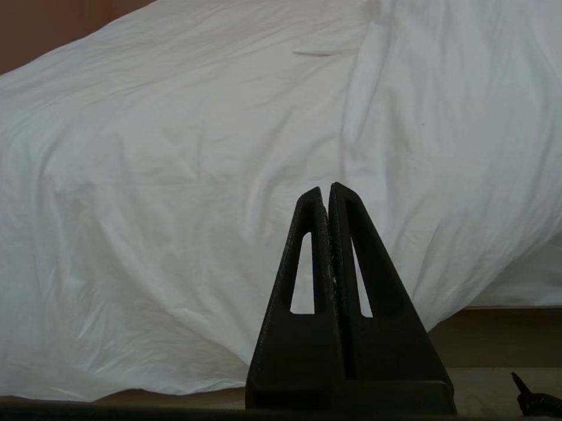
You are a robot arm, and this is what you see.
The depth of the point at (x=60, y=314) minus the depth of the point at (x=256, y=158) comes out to 0.081 m.
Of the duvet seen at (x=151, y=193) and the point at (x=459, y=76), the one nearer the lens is the point at (x=459, y=76).
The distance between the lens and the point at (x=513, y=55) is 0.396 m.
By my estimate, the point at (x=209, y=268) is 0.467 m from the camera.
